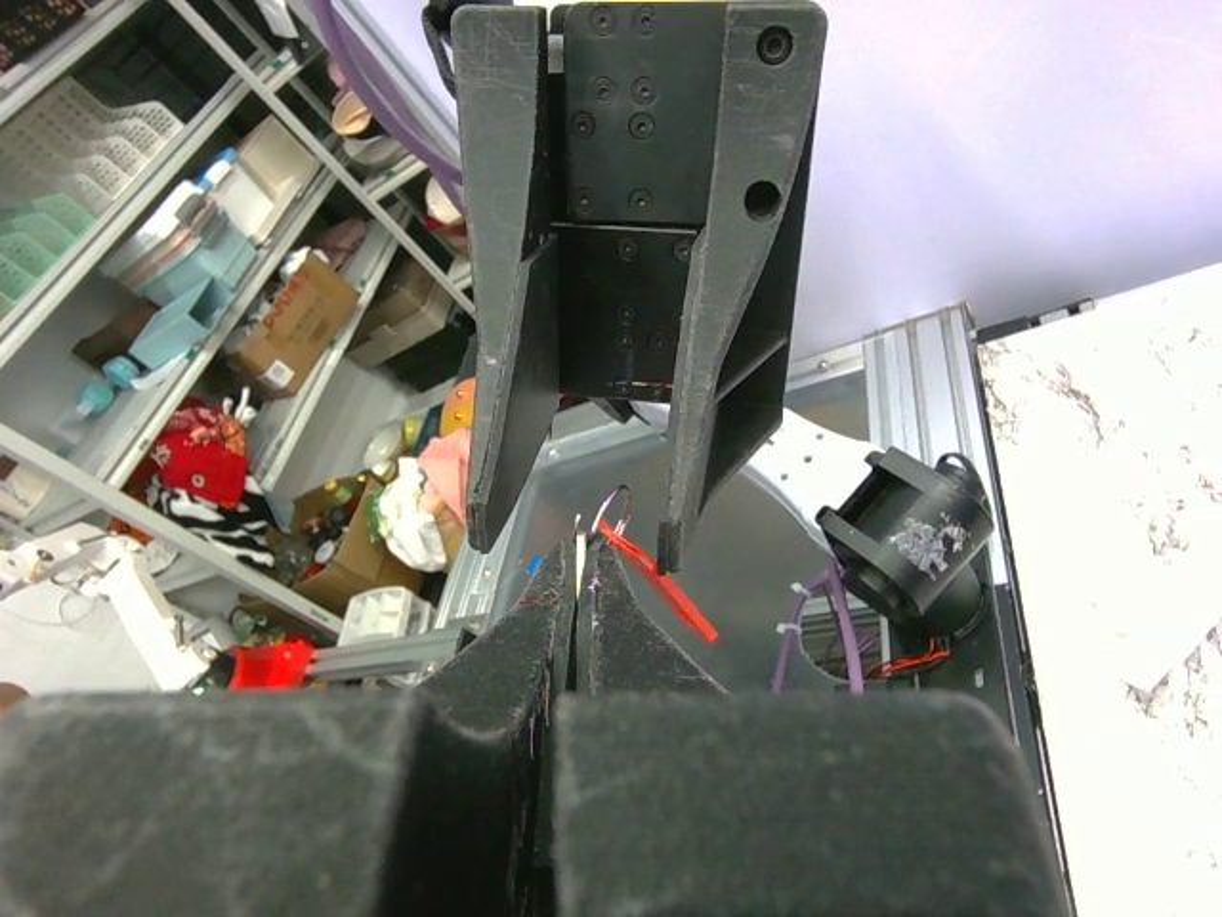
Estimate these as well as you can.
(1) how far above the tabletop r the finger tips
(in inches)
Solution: 15.8 in
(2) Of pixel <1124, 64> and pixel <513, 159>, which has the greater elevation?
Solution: Pixel <513, 159>
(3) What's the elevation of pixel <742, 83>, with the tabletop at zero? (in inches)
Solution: 17.1 in
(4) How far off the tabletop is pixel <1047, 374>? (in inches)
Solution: 0.0 in
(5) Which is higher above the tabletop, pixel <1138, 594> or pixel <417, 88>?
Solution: Pixel <417, 88>
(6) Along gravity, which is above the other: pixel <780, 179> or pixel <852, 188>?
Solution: Pixel <780, 179>
